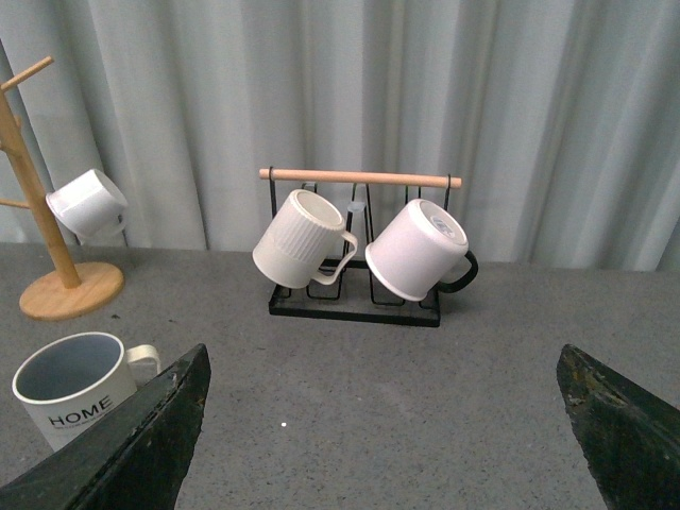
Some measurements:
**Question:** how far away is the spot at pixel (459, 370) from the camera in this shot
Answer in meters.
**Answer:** Roughly 0.476 m.

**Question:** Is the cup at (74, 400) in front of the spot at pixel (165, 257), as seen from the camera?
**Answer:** Yes.

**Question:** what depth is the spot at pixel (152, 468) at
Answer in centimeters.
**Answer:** The camera is 7.4 cm from the spot at pixel (152, 468).

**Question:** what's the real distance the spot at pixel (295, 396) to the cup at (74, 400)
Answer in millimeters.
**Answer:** I get 202 mm.

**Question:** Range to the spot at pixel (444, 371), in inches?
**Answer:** About 18.7 in.

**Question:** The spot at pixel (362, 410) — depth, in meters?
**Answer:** 0.428 m from the camera.

